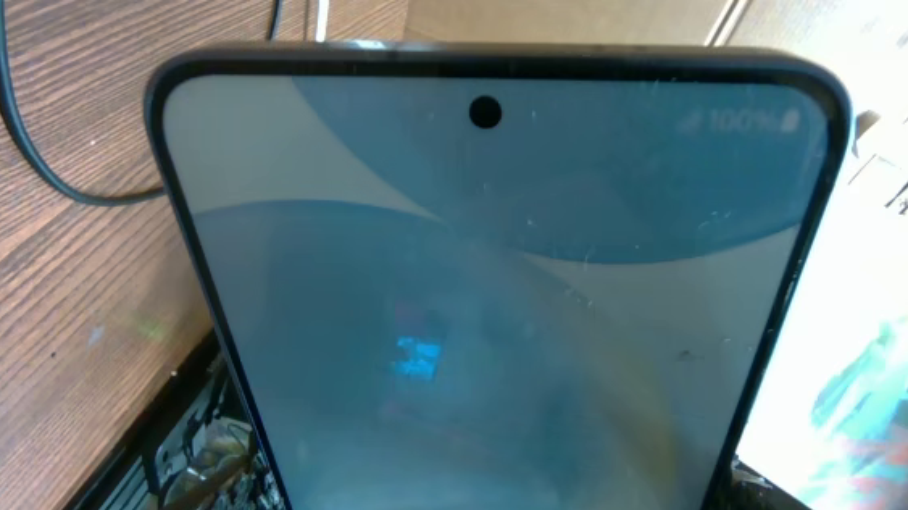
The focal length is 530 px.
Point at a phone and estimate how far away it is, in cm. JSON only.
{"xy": [500, 225], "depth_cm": 6.3}
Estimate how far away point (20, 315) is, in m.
0.24
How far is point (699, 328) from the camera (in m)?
0.07
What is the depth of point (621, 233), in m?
0.06
